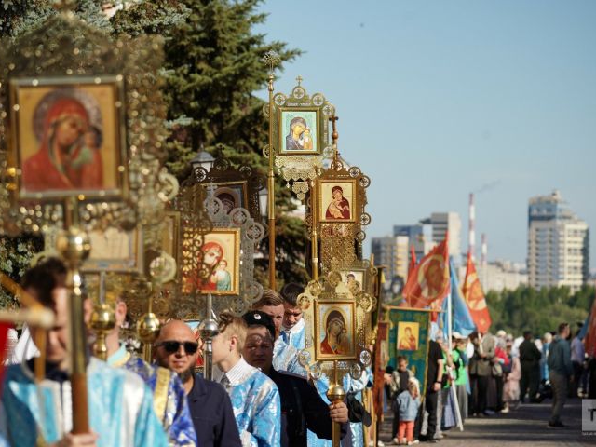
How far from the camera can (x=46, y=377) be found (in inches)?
205

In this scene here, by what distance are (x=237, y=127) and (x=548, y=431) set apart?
342 inches

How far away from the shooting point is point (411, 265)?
93.9ft

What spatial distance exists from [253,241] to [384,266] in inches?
262

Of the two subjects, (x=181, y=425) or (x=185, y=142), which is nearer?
(x=181, y=425)

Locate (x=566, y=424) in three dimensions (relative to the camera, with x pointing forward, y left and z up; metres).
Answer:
(26.54, -4.61, -3.44)

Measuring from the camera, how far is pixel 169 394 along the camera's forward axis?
618 centimetres

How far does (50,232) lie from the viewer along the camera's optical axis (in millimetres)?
5931

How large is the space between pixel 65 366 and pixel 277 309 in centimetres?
607

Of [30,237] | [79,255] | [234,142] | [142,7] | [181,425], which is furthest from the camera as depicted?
[234,142]

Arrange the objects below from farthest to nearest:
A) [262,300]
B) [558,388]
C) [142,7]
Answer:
[558,388], [142,7], [262,300]

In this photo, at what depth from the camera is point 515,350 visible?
1538 inches

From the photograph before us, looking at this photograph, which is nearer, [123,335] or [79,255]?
[79,255]

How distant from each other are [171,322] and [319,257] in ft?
29.6

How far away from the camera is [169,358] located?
711 cm

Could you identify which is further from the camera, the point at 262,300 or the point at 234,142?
the point at 234,142

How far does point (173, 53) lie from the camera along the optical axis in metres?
29.8

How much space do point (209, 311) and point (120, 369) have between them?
13.6 ft

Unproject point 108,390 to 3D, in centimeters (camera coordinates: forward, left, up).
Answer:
(537, 66, -58)

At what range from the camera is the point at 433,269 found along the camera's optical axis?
2554 cm

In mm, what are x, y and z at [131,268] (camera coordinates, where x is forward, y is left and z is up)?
(6330, 681, -185)

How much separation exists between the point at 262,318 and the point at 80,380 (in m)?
4.89

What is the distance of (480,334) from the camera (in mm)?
30993
